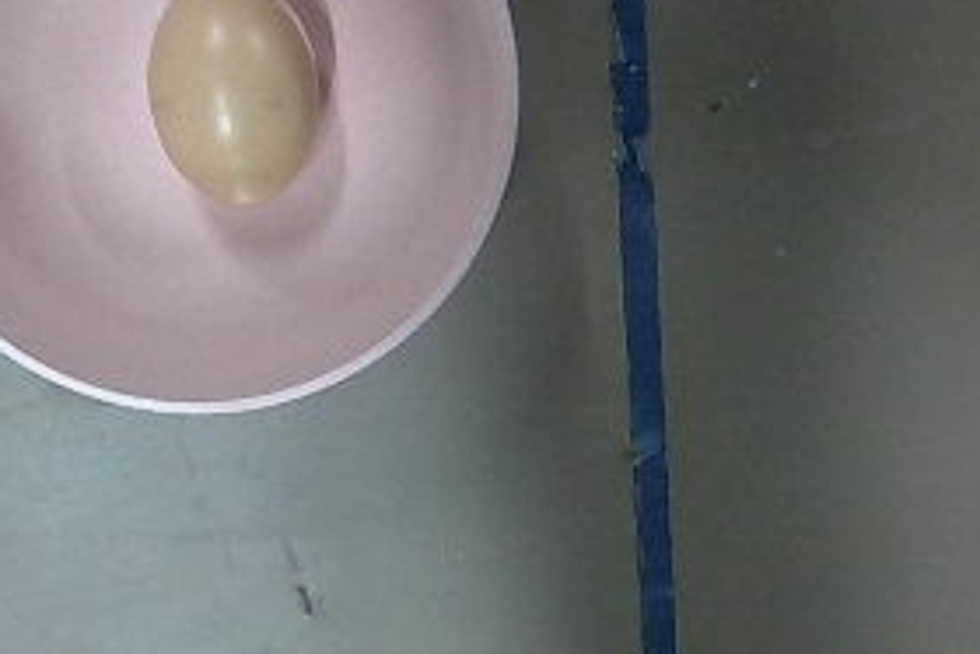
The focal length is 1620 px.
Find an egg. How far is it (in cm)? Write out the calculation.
Pixel: (229, 57)
Edges: (148, 87), (320, 87)
Span in the image = 320 - 148 = 172 px
Physical span ≈ 4.2 cm
Depth = focal length × physical span / span in the image = 1620 × 4.2 / 172 = 39.6 cm
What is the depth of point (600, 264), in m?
0.450
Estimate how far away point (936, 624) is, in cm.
48.2
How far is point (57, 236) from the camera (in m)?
0.419
